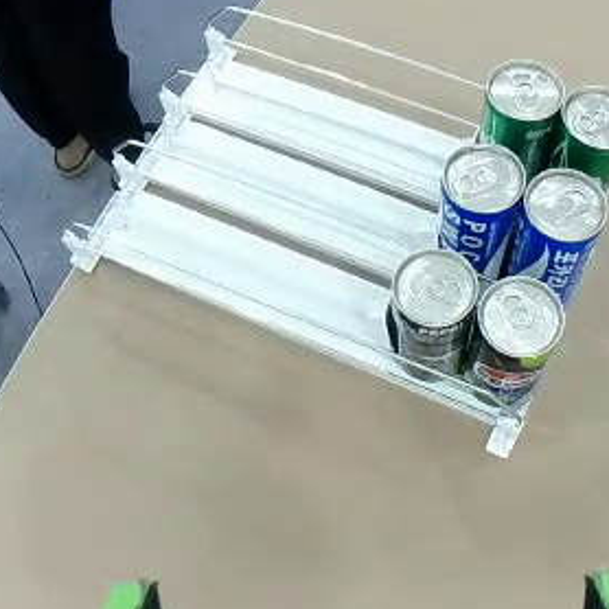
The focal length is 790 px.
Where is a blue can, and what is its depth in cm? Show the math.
Pixel: (483, 180)
Opposite edges: (441, 200), (516, 217)
Size in the image = sqrt((516 - 441)^2 + (217 - 200)^2) = 77 px
Physical size ≈ 4.7 cm
Depth = focal length * physical size / size in the image = 790 * 4.7 / 77 = 48.2 cm
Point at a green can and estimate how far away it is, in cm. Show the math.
Pixel: (526, 93)
Opposite edges: (485, 112), (556, 122)
Size in the image = sqrt((556 - 485)^2 + (122 - 112)^2) = 72 px
Physical size ≈ 4.7 cm
Depth = focal length * physical size / size in the image = 790 * 4.7 / 72 = 51.6 cm
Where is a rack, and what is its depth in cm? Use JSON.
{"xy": [277, 198], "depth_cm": 62.7}
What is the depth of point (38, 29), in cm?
114.0
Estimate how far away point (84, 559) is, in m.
0.539
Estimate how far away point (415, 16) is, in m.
0.697
